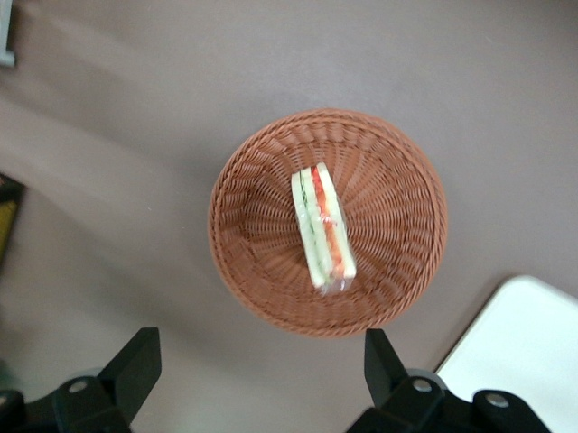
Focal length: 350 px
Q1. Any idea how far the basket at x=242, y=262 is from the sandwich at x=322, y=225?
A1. Measured point to point, the basket at x=242, y=262 and the sandwich at x=322, y=225 are 0.140 meters apart.

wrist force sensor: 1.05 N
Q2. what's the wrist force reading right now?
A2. The wrist force sensor reads 1.05 N.

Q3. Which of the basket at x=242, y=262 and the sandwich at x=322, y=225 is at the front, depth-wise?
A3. In the comparison between the basket at x=242, y=262 and the sandwich at x=322, y=225, the closer to the camera is the sandwich.

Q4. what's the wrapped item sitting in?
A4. a round wicker basket

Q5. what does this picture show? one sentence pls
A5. A top-down view from a gripper camera of a sandwich in a woven basket on a grey surface.

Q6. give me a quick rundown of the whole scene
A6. A round reddish-brown wicker basket sits on a plain grey surface with a pale sandwich in it. Two black gripper fingers come in from the bottom edge, and a white flat object with a rounded corner is at the lower right. Parts of other objects show at the left edge.

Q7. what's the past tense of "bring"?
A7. brought

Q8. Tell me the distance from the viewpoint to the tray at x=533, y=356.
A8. The camera is separated from the tray at x=533, y=356 by 0.519 meters.

